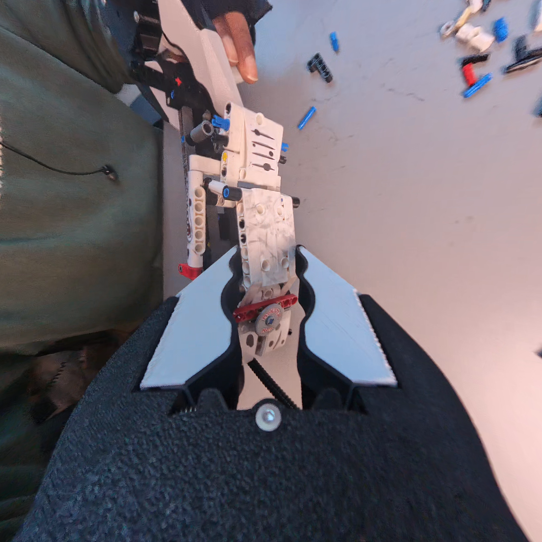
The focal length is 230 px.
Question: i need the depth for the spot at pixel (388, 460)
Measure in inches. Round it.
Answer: The camera is 2 in from the spot at pixel (388, 460).

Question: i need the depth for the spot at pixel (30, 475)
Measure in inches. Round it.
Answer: The camera is 10 in from the spot at pixel (30, 475).

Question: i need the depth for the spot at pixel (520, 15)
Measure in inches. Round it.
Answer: The camera is 6 in from the spot at pixel (520, 15).

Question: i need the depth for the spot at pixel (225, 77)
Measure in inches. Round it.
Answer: The camera is 6 in from the spot at pixel (225, 77).

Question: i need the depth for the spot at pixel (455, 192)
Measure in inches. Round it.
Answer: The camera is 7 in from the spot at pixel (455, 192).

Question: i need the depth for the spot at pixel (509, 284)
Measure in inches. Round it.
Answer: The camera is 6 in from the spot at pixel (509, 284).

